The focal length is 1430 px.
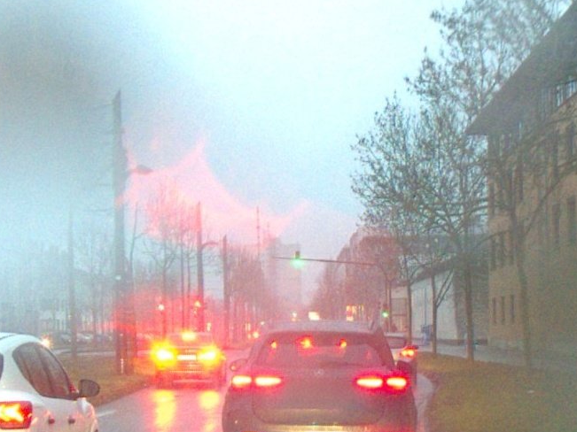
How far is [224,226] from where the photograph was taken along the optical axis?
1287cm

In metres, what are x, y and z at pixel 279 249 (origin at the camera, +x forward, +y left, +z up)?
(12.87, 0.07, -0.29)

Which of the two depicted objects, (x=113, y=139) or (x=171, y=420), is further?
(x=113, y=139)

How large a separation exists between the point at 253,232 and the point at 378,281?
47.4 inches

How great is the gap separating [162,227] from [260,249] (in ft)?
168

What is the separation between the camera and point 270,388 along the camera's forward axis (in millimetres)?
12804

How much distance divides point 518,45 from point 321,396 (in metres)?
12.4

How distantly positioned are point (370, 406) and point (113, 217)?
2636 centimetres

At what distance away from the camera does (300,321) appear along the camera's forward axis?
1289cm

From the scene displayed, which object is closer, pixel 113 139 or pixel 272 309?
pixel 272 309

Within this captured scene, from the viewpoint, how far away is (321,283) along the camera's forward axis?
42.2 feet

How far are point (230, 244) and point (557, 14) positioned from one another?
16.3 metres

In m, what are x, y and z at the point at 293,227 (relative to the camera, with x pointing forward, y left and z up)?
(13.04, -0.05, -0.10)

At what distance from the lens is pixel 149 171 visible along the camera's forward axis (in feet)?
145

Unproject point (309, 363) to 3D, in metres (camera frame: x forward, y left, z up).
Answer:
(12.88, -0.20, -1.27)

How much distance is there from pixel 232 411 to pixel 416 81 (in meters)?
25.7

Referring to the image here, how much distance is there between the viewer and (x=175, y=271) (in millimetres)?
12852

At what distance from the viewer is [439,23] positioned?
25.9 metres

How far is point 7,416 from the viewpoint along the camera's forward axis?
9.01 metres

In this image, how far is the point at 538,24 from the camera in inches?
905
